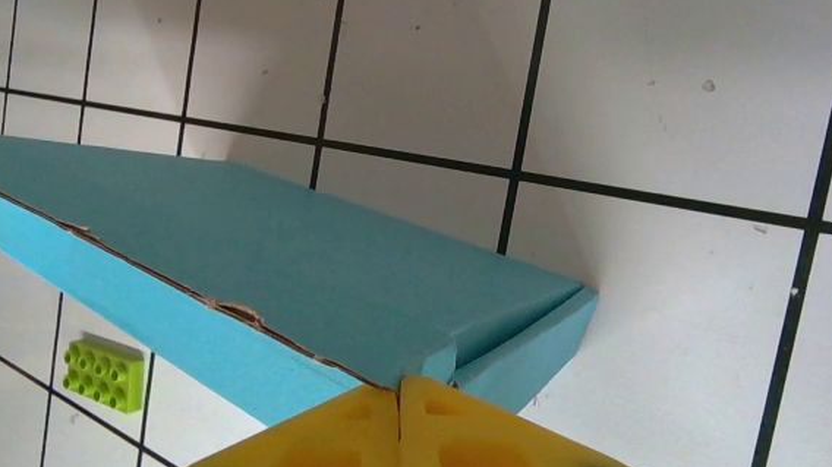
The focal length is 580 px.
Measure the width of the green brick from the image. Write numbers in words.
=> Thirty-seven millimetres
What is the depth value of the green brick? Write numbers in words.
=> Three hundred forty-nine millimetres
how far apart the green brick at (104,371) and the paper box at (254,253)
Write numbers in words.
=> Two hundred sixty-four millimetres
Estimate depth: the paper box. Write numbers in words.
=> One hundred forty-two millimetres
